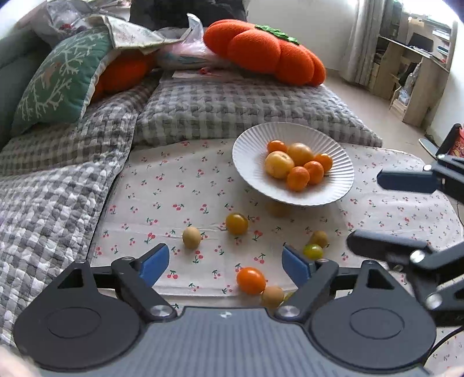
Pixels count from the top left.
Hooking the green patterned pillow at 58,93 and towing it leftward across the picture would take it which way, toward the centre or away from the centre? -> away from the centre
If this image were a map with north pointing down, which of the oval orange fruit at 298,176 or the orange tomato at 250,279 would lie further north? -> the orange tomato
